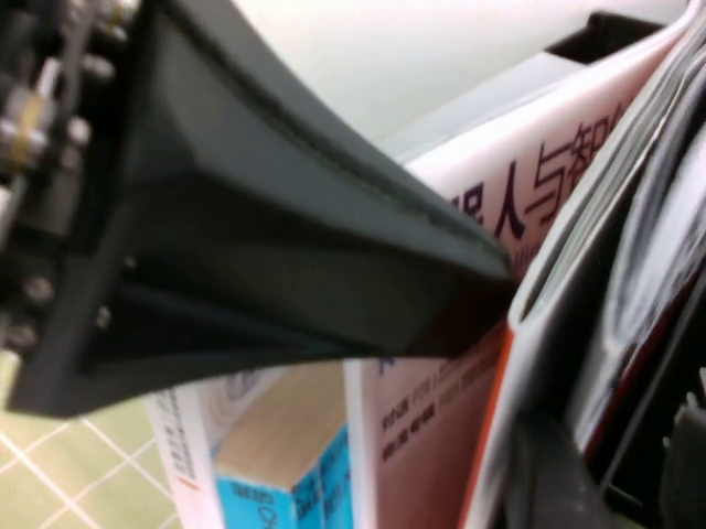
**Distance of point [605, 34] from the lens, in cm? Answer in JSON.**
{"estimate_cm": 34.0}

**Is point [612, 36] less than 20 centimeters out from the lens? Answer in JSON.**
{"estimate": false}

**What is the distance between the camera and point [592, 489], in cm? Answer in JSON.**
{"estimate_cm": 8.5}

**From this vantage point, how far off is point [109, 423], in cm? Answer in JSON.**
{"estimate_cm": 40.1}

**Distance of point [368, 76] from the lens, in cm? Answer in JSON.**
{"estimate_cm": 40.8}

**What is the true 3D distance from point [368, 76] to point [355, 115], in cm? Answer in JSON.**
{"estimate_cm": 3.0}

